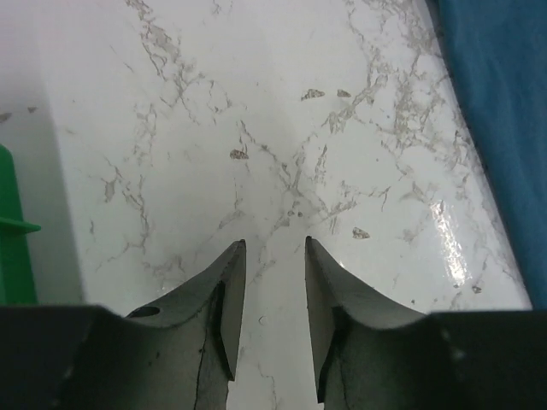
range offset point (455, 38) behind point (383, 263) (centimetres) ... 3.2
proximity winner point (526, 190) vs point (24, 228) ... point (24, 228)
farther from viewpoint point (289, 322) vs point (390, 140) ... point (390, 140)
